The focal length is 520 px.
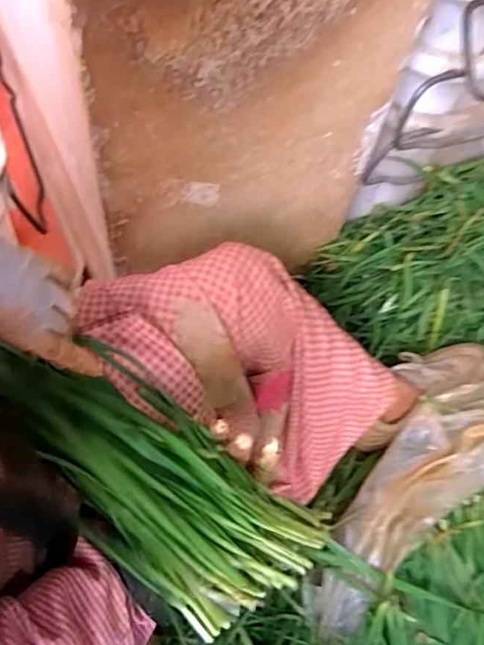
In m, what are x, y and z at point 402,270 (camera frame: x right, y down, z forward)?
(0.234, -0.070, 0.798)

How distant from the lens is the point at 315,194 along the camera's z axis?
2.401 ft

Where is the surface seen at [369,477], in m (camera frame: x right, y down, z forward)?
(0.160, 0.205, 0.663)

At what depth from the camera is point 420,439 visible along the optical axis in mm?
661

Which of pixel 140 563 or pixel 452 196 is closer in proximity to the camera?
pixel 140 563

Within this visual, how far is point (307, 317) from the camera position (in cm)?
57.1

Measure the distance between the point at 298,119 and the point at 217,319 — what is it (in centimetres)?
26.1

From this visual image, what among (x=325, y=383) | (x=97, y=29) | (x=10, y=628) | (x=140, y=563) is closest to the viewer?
(x=10, y=628)

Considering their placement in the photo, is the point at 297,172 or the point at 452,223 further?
the point at 452,223

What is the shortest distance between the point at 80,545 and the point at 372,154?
604 mm

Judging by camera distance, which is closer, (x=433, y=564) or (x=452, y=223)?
(x=433, y=564)

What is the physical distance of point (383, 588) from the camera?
61.5 cm

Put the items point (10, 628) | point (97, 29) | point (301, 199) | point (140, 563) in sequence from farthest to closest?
1. point (301, 199)
2. point (97, 29)
3. point (140, 563)
4. point (10, 628)

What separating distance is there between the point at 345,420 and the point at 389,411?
0.284 ft

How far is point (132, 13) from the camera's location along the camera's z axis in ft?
1.335

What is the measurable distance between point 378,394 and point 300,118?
0.363 metres

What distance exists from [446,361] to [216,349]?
42.1 cm

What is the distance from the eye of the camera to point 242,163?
1.975 feet

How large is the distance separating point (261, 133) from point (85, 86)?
20.9cm

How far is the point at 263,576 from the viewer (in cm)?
32.7

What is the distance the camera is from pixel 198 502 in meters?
0.360

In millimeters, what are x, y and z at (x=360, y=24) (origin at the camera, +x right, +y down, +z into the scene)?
(112, -286, 538)

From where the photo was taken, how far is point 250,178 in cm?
63.1
